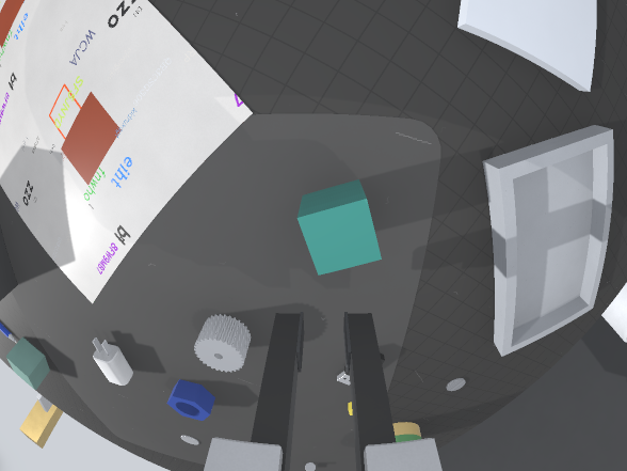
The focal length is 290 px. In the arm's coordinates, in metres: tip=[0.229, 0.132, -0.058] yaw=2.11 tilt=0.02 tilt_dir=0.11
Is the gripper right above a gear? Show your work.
Gear: pixel (223, 343)
Spot straight below the gripper: (324, 287)
Offset right in the image ≈ -0.062 m
Offset up in the image ≈ -0.028 m
Image right, in the arm's axes = (cos(yaw), sin(yaw)) = (cos(2.11), sin(2.11)) = (-0.513, 0.858)
Image up, in the arm's axes = (-sin(yaw), cos(yaw)) = (-0.858, -0.513)
Move = offset right × image right + offset up × image up = -0.062 × (-0.513, 0.858) + (-0.028) × (-0.858, -0.513) = (0.056, -0.039) m
Goal = tip + move = (0.229, 0.132) + (0.056, -0.039) = (0.285, 0.093) m
Distance to move = √(0.056² + (-0.039)²) = 0.068 m
Lined up (within 0.02 m)? 0.068 ≥ 0.02, so no
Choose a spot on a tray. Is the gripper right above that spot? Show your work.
Tray: pixel (548, 232)
Spot straight below the gripper: (324, 287)
Offset right in the image ≈ 0.148 m
Offset up in the image ≈ 0.037 m
Image right, in the arm's axes = (cos(yaw), sin(yaw)) = (cos(2.11), sin(2.11)) = (-0.513, 0.858)
Image up, in the arm's axes = (-sin(yaw), cos(yaw)) = (-0.858, -0.513)
Move = offset right × image right + offset up × image up = 0.148 × (-0.513, 0.858) + 0.037 × (-0.858, -0.513) = (-0.108, 0.108) m
Goal = tip + move = (0.229, 0.132) + (-0.108, 0.108) = (0.121, 0.240) m
Distance to move = √((-0.108)² + 0.108²) = 0.153 m
Lined up (within 0.02 m)? 0.153 ≥ 0.02, so no
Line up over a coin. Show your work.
Coin: pixel (455, 385)
Spot straight below the gripper: (324, 287)
Offset right in the image ≈ 0.119 m
Offset up in the image ≈ -0.115 m
Image right, in the arm's axes = (cos(yaw), sin(yaw)) = (cos(2.11), sin(2.11)) = (-0.513, 0.858)
Image up, in the arm's axes = (-sin(yaw), cos(yaw)) = (-0.858, -0.513)
Move = offset right × image right + offset up × image up = 0.119 × (-0.513, 0.858) + (-0.115) × (-0.858, -0.513) = (0.038, 0.161) m
Goal = tip + move = (0.229, 0.132) + (0.038, 0.161) = (0.267, 0.293) m
Distance to move = √(0.038² + 0.161²) = 0.165 m
Lined up before moving (within 0.02 m)? 0.165 ≥ 0.02, so no
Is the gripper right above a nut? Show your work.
Nut: pixel (193, 397)
Spot straight below the gripper: (324, 287)
Offset right in the image ≈ -0.114 m
Offset up in the image ≈ -0.117 m
Image right, in the arm's axes = (cos(yaw), sin(yaw)) = (cos(2.11), sin(2.11)) = (-0.513, 0.858)
Image up, in the arm's axes = (-sin(yaw), cos(yaw)) = (-0.858, -0.513)
Move = offset right × image right + offset up × image up = -0.114 × (-0.513, 0.858) + (-0.117) × (-0.858, -0.513) = (0.159, -0.038) m
Goal = tip + move = (0.229, 0.132) + (0.159, -0.038) = (0.388, 0.094) m
Distance to move = √(0.159² + (-0.038)²) = 0.163 m
Lined up (within 0.02 m)? 0.163 ≥ 0.02, so no
